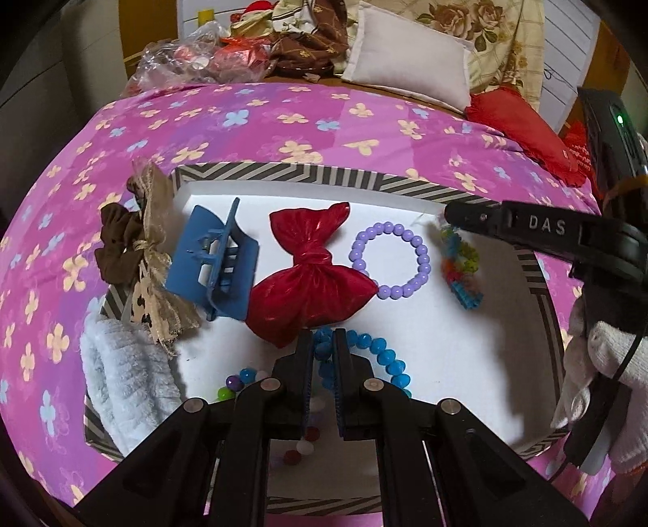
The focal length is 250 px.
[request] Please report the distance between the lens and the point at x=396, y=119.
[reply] approx. 34 cm
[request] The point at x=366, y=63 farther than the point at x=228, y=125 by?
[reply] approx. 23 cm
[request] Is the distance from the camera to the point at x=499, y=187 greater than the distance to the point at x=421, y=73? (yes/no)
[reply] no
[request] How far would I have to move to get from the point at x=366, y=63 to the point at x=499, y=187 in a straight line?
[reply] approx. 55 cm
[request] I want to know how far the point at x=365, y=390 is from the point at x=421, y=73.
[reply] approx. 80 cm
